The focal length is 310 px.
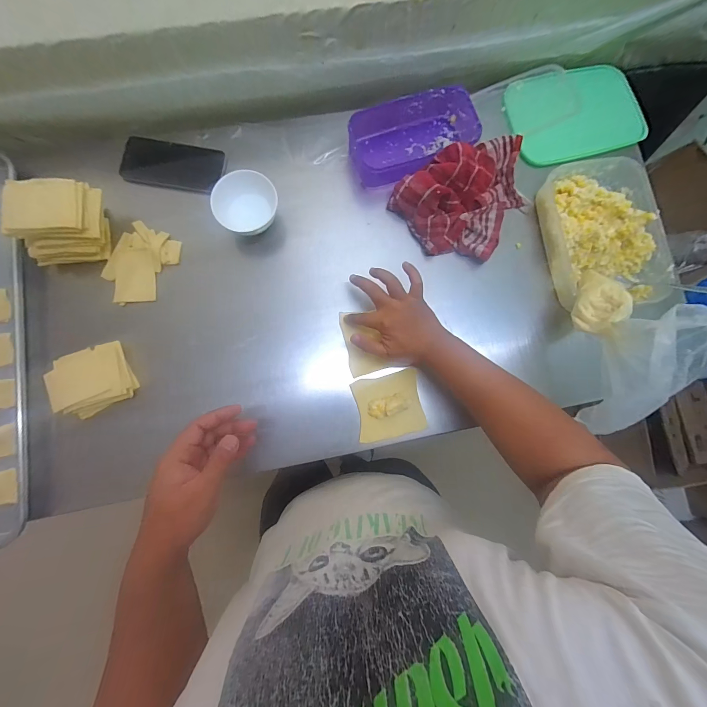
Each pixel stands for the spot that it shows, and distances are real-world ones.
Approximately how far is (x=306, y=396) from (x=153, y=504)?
0.816 ft

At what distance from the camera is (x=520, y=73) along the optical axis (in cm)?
58.0

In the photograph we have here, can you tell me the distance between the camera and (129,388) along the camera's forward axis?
1.552ft

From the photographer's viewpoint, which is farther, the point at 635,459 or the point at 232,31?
the point at 635,459

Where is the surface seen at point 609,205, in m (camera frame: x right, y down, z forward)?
(0.422, -0.244, 0.510)

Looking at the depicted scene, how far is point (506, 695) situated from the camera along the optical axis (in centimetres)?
15.9

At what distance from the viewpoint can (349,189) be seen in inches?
21.66

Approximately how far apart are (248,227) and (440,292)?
338mm

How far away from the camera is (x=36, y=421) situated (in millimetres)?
471

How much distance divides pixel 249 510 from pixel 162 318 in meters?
0.443

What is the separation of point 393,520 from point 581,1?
82.1cm

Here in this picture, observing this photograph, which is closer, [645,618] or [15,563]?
[645,618]

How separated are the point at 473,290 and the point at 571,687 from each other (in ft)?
1.635

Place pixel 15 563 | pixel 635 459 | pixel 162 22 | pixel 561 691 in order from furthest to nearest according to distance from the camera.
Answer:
pixel 15 563, pixel 635 459, pixel 162 22, pixel 561 691

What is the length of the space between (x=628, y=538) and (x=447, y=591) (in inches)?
5.94

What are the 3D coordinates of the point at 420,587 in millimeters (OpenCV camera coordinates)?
(49, 171, 227)

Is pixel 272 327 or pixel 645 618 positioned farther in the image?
pixel 272 327

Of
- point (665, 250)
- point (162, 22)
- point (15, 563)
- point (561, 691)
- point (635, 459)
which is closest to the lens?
point (561, 691)

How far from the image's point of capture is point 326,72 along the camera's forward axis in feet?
1.688

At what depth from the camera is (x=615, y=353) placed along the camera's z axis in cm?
41.1

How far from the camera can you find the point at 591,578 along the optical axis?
222 millimetres

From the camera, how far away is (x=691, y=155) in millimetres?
717

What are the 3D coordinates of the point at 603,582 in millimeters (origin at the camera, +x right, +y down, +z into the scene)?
(173, 158, 214)
